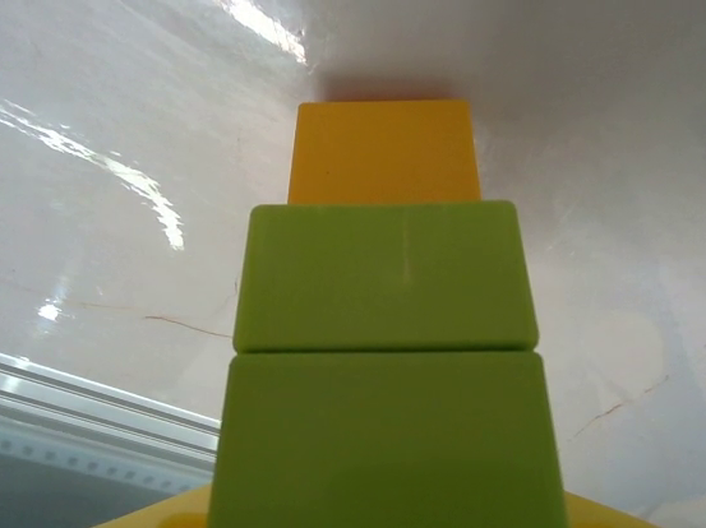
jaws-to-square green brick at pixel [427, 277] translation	right 5 mm, up 47 mm, back 10 mm
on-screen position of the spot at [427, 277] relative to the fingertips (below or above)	above
